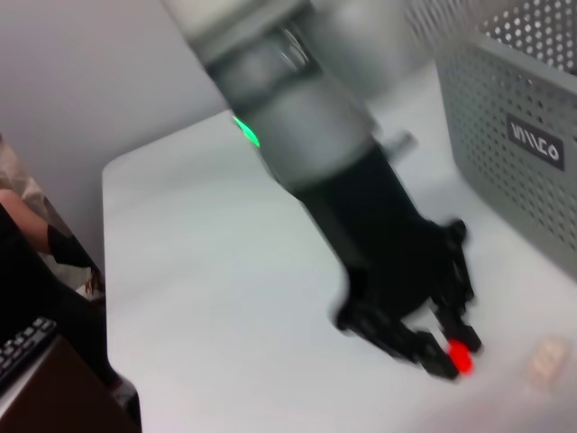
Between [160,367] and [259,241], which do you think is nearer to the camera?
[160,367]

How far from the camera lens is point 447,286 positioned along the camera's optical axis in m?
0.302

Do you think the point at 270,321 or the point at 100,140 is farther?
the point at 100,140

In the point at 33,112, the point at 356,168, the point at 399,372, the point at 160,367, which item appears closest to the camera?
the point at 356,168

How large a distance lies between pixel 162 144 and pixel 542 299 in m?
0.536

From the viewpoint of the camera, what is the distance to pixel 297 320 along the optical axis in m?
0.431

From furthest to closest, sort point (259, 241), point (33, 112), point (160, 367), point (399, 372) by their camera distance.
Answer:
point (33, 112) → point (259, 241) → point (160, 367) → point (399, 372)

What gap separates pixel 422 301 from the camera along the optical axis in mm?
297

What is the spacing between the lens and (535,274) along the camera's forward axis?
0.394m

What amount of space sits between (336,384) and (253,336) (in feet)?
0.283

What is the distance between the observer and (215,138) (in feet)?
2.353

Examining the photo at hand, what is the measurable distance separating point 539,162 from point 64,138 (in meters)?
0.618

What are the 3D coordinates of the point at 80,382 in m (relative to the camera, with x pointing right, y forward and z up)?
(-0.333, 0.859, -0.256)

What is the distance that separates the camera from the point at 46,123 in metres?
0.728

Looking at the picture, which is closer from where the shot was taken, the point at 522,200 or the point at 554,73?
the point at 554,73

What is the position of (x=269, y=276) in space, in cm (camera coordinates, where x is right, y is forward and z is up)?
(-2.2, 48.1, -5.1)

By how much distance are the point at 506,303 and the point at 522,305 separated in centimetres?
1.0

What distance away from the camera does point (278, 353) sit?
412mm

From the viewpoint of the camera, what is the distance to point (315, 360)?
39.7cm

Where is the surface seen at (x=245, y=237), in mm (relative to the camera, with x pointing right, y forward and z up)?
(-48, 533, -19)

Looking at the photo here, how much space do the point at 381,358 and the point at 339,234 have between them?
0.138m

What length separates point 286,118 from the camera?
10.23 inches

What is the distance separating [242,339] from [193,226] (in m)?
0.180
